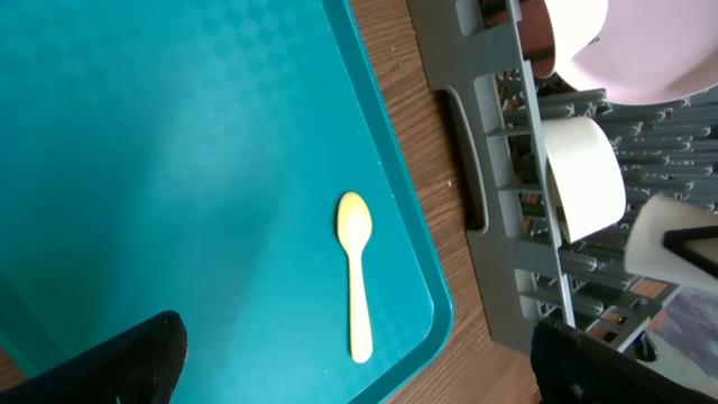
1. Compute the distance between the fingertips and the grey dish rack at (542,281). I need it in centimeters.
31.8
